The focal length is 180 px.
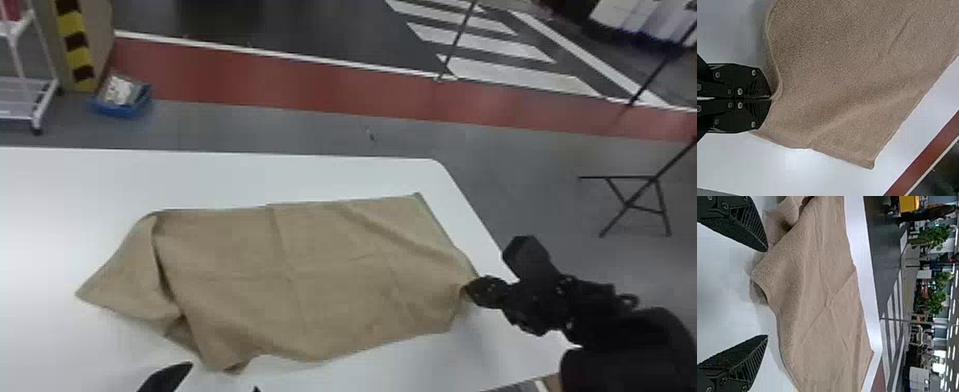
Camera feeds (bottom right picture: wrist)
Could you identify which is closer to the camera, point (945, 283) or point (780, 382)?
point (780, 382)

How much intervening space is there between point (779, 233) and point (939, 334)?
9571 mm

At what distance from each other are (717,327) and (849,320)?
0.356 m

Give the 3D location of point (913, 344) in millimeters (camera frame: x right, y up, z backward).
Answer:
(4064, -2430, -8187)

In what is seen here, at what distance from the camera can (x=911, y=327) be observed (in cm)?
845.7

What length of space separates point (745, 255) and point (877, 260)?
3.738 meters

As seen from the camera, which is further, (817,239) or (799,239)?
(817,239)

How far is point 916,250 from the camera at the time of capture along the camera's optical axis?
861.4 cm

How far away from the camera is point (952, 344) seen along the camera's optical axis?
23.843 ft

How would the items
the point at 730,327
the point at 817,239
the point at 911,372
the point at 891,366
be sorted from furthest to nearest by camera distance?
the point at 911,372 → the point at 891,366 → the point at 817,239 → the point at 730,327

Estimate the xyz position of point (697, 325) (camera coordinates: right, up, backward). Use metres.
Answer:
(-0.141, -0.034, -0.197)

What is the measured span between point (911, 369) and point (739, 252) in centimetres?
878.7

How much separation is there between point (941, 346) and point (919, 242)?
16.141ft

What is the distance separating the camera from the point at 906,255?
720.9 cm

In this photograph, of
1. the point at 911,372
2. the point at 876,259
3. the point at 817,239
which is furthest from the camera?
the point at 911,372

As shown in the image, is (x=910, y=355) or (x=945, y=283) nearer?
(x=910, y=355)

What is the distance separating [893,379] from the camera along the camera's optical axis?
5.653 meters

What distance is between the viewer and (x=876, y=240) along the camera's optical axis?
3.614 metres

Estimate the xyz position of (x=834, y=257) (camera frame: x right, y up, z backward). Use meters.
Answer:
(0.017, 0.087, -0.422)

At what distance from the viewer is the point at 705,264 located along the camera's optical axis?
201mm

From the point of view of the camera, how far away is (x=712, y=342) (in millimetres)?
210

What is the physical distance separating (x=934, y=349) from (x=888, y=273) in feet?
18.296

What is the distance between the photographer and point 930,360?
7730 mm
